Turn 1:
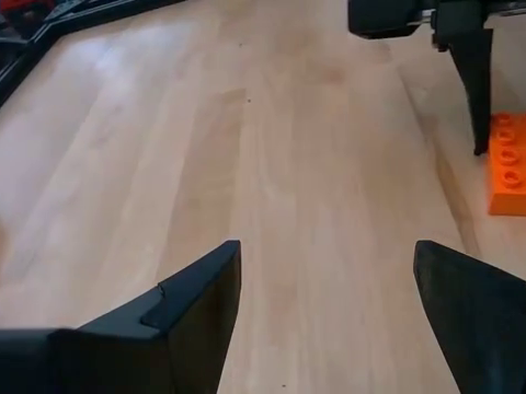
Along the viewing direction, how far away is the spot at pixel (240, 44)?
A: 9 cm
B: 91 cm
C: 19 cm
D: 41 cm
D
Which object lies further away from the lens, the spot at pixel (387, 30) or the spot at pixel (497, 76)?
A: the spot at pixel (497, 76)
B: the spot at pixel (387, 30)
A
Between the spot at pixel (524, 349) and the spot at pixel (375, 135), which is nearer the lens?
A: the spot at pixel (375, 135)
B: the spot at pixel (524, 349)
B
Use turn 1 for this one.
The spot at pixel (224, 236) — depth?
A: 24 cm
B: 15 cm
A
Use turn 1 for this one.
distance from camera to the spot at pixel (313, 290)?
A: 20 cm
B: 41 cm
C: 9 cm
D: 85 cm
A
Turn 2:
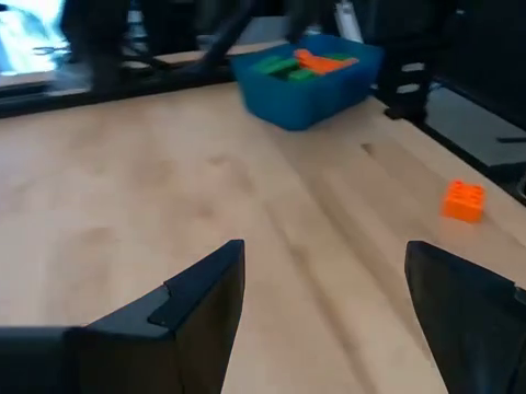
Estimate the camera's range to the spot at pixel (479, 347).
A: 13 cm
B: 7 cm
B
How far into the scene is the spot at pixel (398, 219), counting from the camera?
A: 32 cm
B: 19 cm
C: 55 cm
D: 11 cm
A
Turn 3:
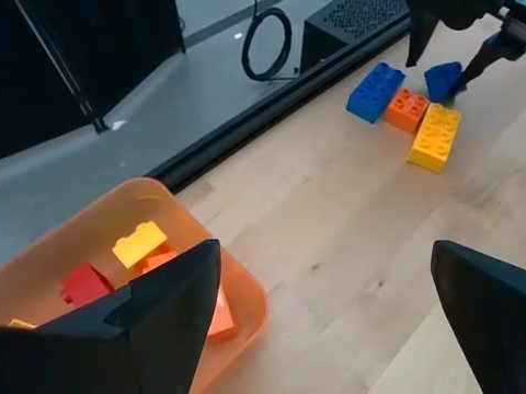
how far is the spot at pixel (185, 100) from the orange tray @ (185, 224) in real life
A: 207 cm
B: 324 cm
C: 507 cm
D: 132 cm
D
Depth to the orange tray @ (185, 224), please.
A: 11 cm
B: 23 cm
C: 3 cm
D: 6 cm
B
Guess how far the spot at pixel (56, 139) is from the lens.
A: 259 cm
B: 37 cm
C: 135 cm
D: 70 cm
C
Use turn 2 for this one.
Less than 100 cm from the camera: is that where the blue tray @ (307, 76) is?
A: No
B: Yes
B
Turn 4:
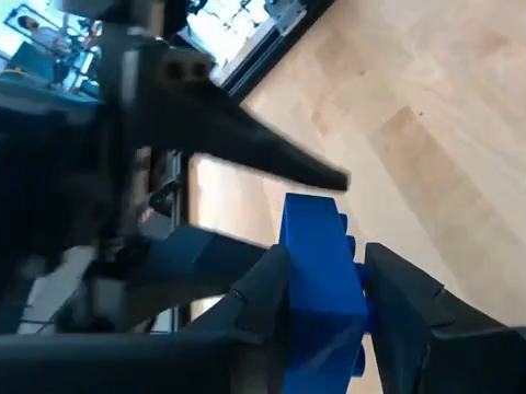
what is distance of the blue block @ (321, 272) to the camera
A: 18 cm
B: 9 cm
B
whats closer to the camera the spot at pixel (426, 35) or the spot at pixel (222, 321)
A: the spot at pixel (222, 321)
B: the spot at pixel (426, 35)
A
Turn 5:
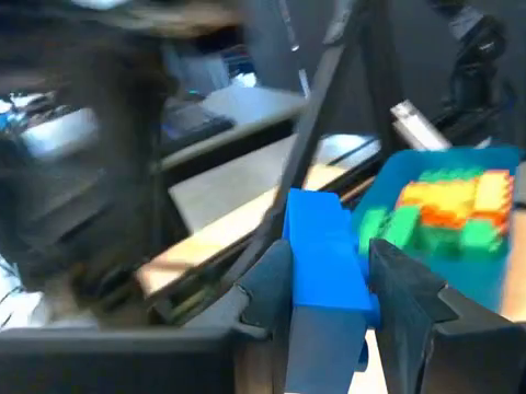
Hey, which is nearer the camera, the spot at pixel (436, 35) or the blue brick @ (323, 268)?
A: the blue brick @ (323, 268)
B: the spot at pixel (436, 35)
A
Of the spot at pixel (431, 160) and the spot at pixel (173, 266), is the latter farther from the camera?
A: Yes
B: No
A
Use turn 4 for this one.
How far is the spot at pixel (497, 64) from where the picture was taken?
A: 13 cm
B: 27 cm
B
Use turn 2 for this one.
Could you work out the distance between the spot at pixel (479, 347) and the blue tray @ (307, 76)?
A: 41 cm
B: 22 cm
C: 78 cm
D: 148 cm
A
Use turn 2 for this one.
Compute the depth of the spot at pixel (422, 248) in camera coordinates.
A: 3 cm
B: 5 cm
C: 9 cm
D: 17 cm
C
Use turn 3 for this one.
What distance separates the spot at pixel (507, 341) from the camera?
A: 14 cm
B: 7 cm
B
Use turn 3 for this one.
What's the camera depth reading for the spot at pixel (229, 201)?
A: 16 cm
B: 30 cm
B
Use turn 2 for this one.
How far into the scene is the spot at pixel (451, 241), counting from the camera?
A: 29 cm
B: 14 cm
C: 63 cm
A
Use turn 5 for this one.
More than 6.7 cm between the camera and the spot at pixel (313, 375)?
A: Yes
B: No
A
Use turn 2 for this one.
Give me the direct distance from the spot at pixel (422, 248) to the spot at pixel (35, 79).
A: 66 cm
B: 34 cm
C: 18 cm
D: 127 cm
A
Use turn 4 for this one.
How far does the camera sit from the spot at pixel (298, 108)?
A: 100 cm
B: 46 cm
B
